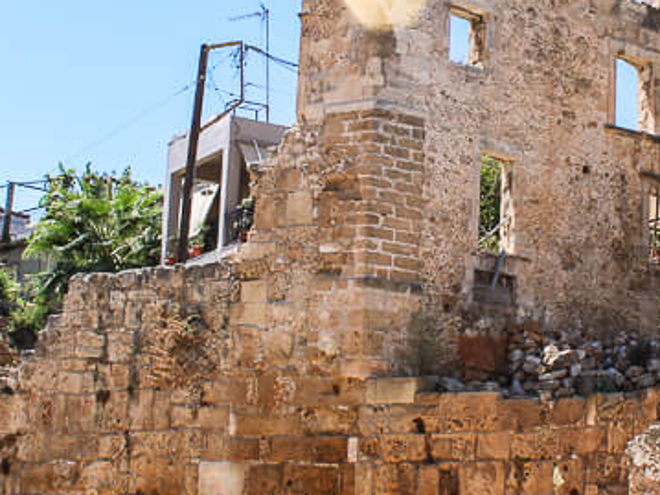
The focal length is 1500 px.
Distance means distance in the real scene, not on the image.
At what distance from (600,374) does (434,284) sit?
7.21ft

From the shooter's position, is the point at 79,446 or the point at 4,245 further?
the point at 4,245

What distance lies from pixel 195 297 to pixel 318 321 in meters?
1.35

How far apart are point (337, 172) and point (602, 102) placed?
14.8ft

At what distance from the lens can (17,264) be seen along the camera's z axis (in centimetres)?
3605

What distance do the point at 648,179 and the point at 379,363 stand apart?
602 centimetres

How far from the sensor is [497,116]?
18.8 meters

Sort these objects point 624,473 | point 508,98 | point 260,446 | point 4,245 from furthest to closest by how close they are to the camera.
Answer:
point 4,245 → point 508,98 → point 260,446 → point 624,473

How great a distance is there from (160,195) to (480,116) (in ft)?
46.1

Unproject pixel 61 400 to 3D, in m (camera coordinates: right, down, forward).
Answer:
(-2.83, 1.63, 16.66)

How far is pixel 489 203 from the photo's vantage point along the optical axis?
30.0 m

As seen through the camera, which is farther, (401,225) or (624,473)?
(401,225)

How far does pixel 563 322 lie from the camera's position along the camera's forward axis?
18841 mm

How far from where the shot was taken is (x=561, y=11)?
64.8 feet

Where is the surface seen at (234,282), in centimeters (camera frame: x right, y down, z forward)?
(-102, 38, 1668)

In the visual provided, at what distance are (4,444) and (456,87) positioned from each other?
667 cm

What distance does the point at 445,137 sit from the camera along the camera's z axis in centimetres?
1817

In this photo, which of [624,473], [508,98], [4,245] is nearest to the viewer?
[624,473]

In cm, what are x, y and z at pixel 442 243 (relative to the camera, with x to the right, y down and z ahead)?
(132, -4, 1772)

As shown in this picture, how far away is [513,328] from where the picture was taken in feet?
59.2

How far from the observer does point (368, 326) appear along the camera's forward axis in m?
16.5

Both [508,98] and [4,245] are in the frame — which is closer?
[508,98]

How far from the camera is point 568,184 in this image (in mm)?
19342
